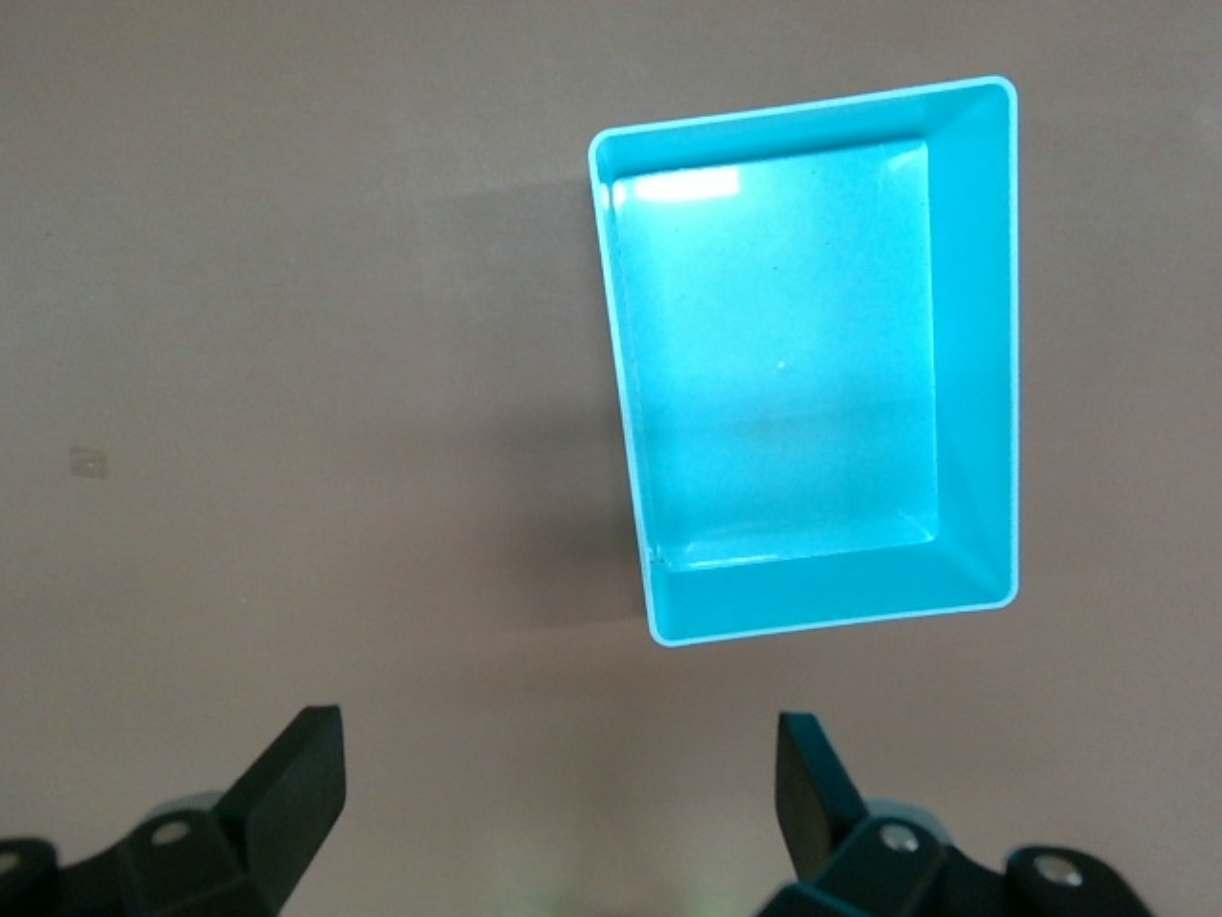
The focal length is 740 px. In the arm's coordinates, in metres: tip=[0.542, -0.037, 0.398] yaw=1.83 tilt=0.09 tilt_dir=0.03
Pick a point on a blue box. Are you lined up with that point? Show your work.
Blue box: pixel (812, 258)
Going straight down, the gripper lands at: (606, 433)
Gap right in the picture ≈ 0.146 m
Gap up in the picture ≈ 0.125 m
Picture right, in the arm's axes = (cos(yaw), sin(yaw)) = (cos(1.83), sin(1.83)) = (-0.256, 0.967)
Picture up, in the arm's axes = (-sin(yaw), cos(yaw)) = (-0.967, -0.256)
Move = gap right × picture right + gap up × picture up = 0.146 × (-0.256, 0.967) + 0.125 × (-0.967, -0.256) = (-0.158, 0.109) m
Target = tip + move = (0.542, -0.037) + (-0.158, 0.109) = (0.384, 0.072) m
Distance to move = √((-0.158)² + 0.109²) = 0.192 m
Lined up (within 0.02 m)? 0.192 ≥ 0.02, so no
